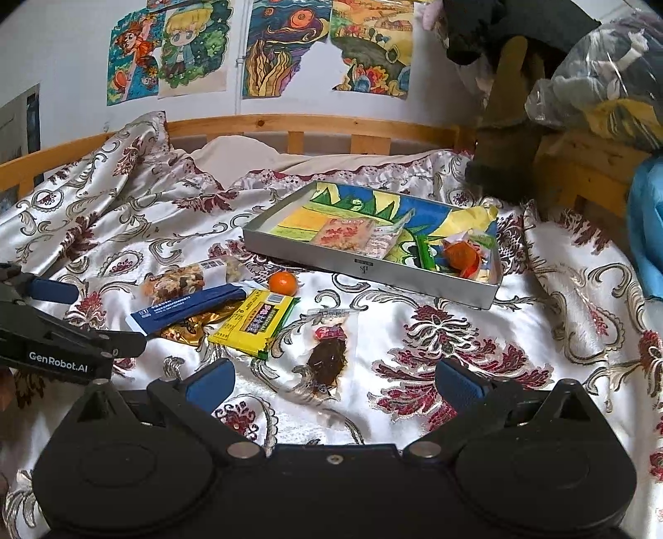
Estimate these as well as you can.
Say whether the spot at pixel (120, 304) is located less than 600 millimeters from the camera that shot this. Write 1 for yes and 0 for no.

1

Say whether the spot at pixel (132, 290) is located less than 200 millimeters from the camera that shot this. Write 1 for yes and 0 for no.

0

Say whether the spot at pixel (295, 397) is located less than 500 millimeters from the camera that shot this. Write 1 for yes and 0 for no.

1

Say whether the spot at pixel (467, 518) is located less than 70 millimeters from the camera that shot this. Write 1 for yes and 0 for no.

1

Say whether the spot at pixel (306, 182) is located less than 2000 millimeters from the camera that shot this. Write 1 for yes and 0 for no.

1

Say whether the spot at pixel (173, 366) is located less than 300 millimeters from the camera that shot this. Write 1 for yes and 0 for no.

1

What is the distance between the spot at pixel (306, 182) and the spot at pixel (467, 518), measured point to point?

approx. 807 millimeters

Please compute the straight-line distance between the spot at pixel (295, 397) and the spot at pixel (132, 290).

approx. 237 millimeters

